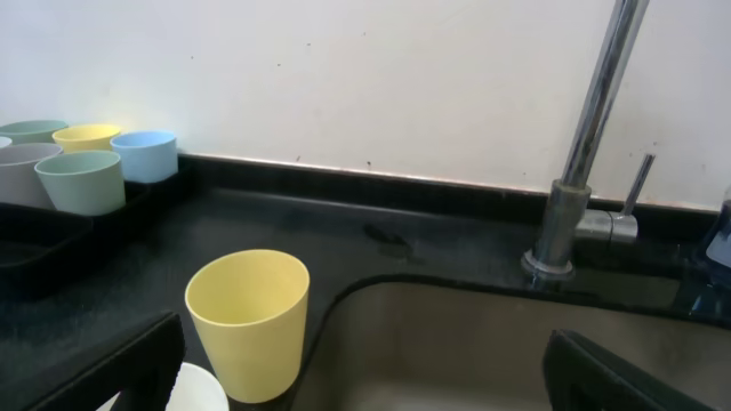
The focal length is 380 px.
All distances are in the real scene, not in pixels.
Question: The point at column 457, row 24 and the point at column 596, row 178: distance? Tell me briefly.
Answer: It's about 25.6 cm.

Question: In this photo, does the point at column 524, row 30 lie less than 100 cm from the point the shot was taken from? (Y/N)
Answer: Y

Question: Depth reading at the point at column 596, row 178? Tell me briefly.
Answer: Estimated at 46.5 cm.

